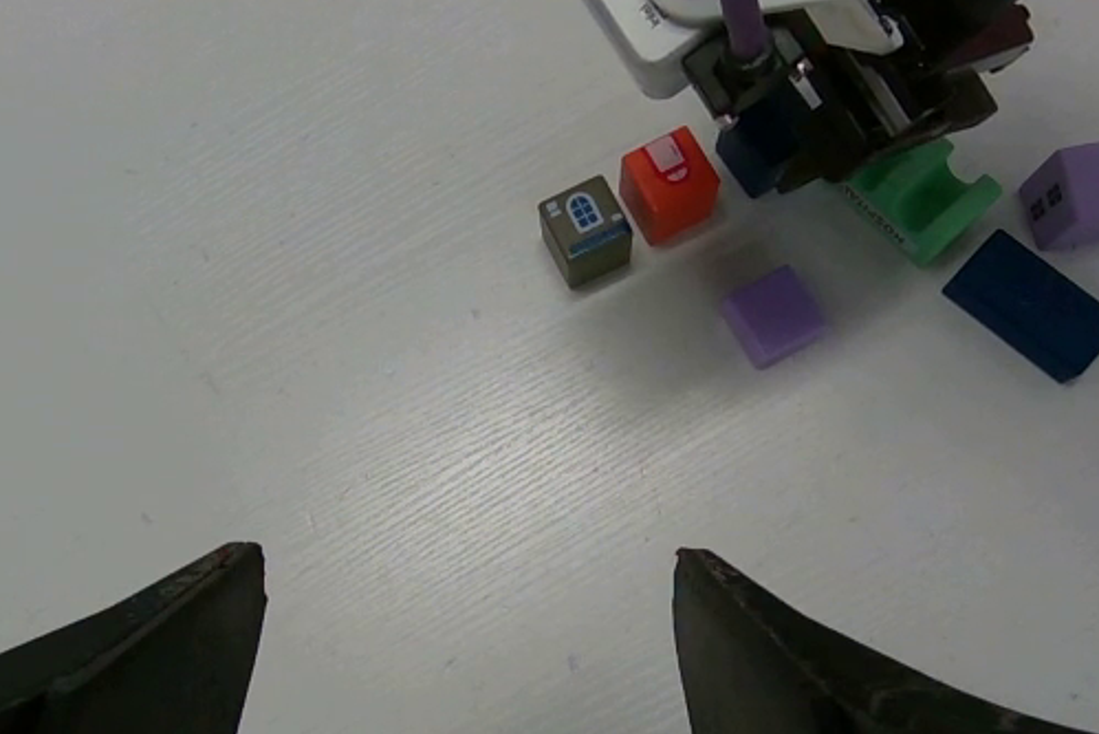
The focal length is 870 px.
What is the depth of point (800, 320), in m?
0.343
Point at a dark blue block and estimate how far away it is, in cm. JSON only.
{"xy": [758, 146], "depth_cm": 34.2}
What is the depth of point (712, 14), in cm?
19.0
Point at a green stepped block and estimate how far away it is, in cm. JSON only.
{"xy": [910, 195], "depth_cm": 33.7}
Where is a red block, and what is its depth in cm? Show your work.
Location: (670, 184)
Edge pixels: (627, 207), (709, 164)
Size in the image = √((709 − 627)² + (207 − 164)²) = 93 px
True size ≈ 3.6 cm
Depth = focal length × true size ÷ size in the image = 870 × 3.6 ÷ 93 = 33.7 cm
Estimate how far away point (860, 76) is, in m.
0.233
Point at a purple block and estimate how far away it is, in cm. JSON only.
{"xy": [1091, 190], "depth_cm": 32.3}
